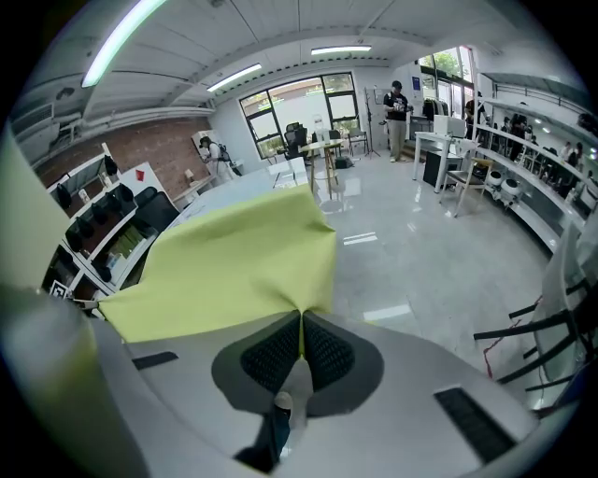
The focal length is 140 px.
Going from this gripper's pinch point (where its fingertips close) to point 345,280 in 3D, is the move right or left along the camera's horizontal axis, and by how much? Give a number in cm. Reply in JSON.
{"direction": "right", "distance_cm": 55.5}

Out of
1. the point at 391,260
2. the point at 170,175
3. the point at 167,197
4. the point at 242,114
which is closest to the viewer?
the point at 391,260

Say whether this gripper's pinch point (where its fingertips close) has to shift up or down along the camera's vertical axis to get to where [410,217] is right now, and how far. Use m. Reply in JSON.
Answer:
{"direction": "up", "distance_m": 0.449}

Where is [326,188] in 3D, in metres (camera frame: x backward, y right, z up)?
(-3.504, 0.751, 1.368)

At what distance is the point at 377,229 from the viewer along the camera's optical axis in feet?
6.66

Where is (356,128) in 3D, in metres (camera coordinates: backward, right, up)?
(-5.074, 2.584, 4.944)

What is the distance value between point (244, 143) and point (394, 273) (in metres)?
8.45

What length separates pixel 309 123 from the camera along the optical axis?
609.8cm

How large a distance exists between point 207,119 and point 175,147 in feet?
11.77

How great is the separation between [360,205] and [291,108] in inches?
268.34

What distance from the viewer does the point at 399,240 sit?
69.22 inches

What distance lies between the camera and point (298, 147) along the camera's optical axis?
14.266 ft

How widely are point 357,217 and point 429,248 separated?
1.22m

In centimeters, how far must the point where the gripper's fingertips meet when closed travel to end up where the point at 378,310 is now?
150.3

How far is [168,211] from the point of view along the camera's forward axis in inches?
90.88

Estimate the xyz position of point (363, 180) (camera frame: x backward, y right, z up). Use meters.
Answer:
(-3.380, 1.727, 1.587)

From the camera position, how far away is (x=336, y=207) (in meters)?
2.73

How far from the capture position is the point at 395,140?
11.630 feet

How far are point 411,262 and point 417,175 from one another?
3145 millimetres

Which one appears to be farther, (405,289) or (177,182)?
(177,182)

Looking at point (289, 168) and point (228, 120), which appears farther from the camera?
point (228, 120)

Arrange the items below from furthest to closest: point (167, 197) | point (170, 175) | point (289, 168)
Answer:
point (170, 175) → point (167, 197) → point (289, 168)

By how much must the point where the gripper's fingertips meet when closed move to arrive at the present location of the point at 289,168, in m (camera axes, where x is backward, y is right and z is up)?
(-0.896, -0.050, 0.598)

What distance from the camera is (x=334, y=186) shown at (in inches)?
136.80

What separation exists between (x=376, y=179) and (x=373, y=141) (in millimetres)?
4279

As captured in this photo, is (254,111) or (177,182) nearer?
(177,182)

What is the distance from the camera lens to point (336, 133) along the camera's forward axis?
13.867 ft
